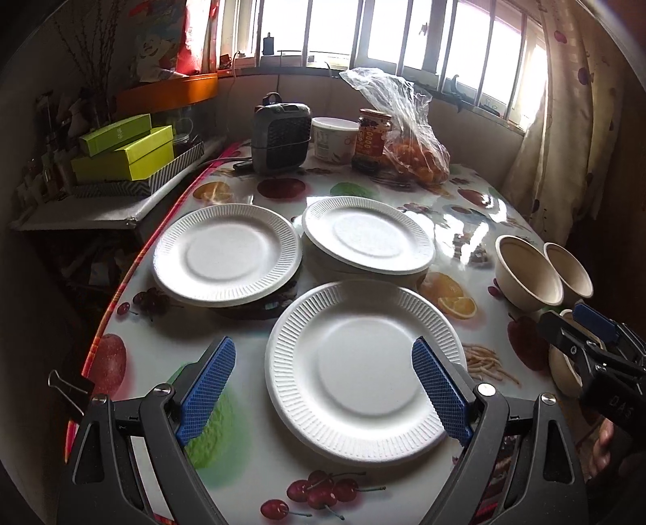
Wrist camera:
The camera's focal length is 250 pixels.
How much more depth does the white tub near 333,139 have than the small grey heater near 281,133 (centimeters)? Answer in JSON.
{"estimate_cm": 9.1}

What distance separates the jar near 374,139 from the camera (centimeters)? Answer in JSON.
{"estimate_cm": 42.9}

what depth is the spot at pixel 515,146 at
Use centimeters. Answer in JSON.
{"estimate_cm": 60.0}

